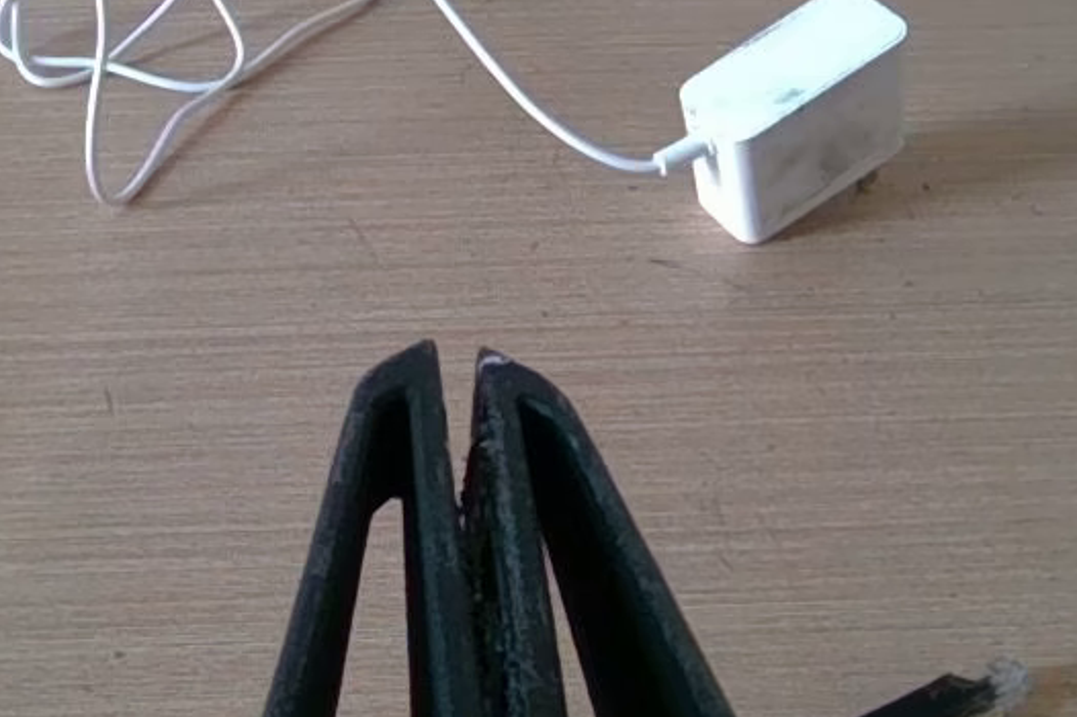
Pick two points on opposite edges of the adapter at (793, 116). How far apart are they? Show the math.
Physical size ≈ 7.2 cm
Opposite edges: (692, 182), (906, 44)
Apparent size = √((906 - 692)² + (182 - 44)²) = 255 px
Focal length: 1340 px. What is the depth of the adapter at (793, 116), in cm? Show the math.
Depth = focal length × physical size / apparent size = 1340 × 7.2 / 255 = 37.8 cm
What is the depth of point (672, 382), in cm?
35.8
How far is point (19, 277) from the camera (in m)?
0.391
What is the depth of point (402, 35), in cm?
47.4
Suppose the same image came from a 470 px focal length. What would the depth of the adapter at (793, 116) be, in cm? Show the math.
Depth = focal length × physical size / apparent size = 470 × 7.2 / 255 = 13.3 cm
